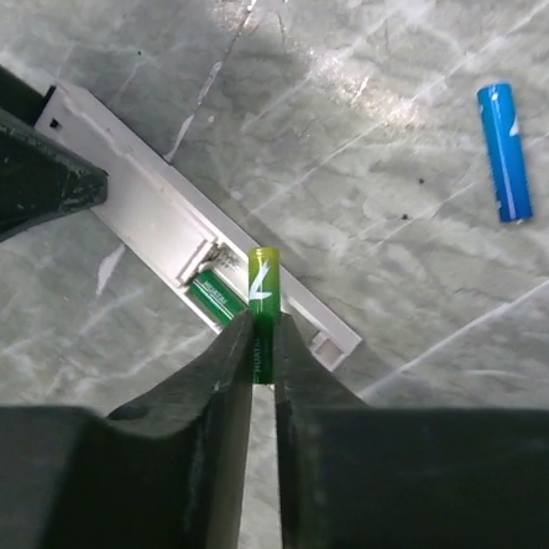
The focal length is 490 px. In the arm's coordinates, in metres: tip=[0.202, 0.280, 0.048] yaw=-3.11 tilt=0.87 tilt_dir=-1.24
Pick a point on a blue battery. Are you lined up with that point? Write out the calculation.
Blue battery: pixel (496, 99)
Spot straight below the gripper: (263, 324)
Gap right in the picture ≈ 0.067 m
Gap up in the picture ≈ 0.069 m
Picture right, in the arm's axes = (cos(yaw), sin(yaw)) = (cos(-3.11), sin(-3.11)) = (-1.000, -0.032)
Picture up, in the arm's axes = (-sin(yaw), cos(yaw)) = (0.032, -1.000)
Move = gap right × picture right + gap up × picture up = 0.067 × (-1.000, -0.032) + 0.069 × (0.032, -1.000) = (-0.065, -0.071) m
Goal = tip + move = (0.202, 0.280) + (-0.065, -0.071) = (0.137, 0.209) m
Distance to move = √((-0.065)² + (-0.071)²) = 0.096 m
Lined up (within 0.02 m)? 0.096 ≥ 0.02, so no
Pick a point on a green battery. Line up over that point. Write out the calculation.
Green battery: pixel (262, 260)
Spot straight below the gripper: (263, 324)
Gap right in the picture ≈ 0.002 m
Gap up in the picture ≈ 0.020 m
Picture right, in the arm's axes = (cos(yaw), sin(yaw)) = (cos(-3.11), sin(-3.11)) = (-1.000, -0.032)
Picture up, in the arm's axes = (-sin(yaw), cos(yaw)) = (0.032, -1.000)
Move = gap right × picture right + gap up × picture up = 0.002 × (-1.000, -0.032) + 0.020 × (0.032, -1.000) = (-0.001, -0.020) m
Goal = tip + move = (0.202, 0.280) + (-0.001, -0.020) = (0.201, 0.260) m
Distance to move = √((-0.001)² + (-0.020)²) = 0.02002 m
Lined up already (within 0.02 m)? 0.02002 ≥ 0.02, so no
